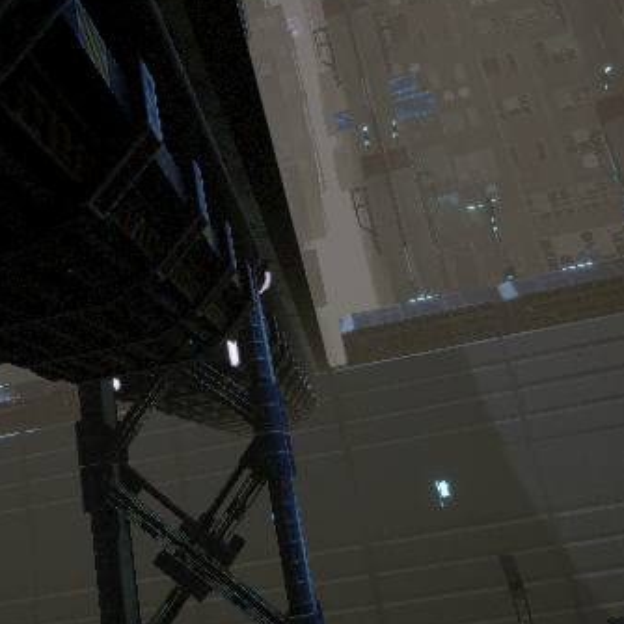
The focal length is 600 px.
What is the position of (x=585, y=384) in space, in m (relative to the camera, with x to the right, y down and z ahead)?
(8.99, 2.47, 20.88)

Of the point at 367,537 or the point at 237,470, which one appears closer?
the point at 237,470

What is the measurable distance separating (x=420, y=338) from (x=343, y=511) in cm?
674

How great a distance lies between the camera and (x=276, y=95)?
138 ft

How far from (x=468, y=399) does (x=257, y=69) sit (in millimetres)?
30068

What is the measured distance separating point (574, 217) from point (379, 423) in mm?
19783

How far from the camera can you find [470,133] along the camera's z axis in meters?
35.9

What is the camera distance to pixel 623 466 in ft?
66.8

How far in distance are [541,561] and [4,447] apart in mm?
19282

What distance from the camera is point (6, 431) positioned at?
22.5 m

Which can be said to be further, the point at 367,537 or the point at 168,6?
the point at 367,537

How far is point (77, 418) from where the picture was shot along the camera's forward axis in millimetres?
22121

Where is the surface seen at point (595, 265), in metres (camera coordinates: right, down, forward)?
(10.16, -1.64, 23.02)

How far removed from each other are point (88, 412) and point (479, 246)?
95.0 feet

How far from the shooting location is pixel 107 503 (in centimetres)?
801

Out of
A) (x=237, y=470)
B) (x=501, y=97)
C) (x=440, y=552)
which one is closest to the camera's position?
(x=237, y=470)

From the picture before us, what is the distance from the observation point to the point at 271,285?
9.89m

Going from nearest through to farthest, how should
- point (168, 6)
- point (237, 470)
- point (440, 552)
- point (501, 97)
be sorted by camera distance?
point (168, 6)
point (237, 470)
point (440, 552)
point (501, 97)

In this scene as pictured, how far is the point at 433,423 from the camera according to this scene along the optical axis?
20.8m

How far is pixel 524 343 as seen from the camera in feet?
70.1

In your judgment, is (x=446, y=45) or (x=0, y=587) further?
(x=446, y=45)

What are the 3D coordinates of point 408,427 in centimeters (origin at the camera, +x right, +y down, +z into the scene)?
(323, 401, 2086)

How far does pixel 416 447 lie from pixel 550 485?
4.38 m
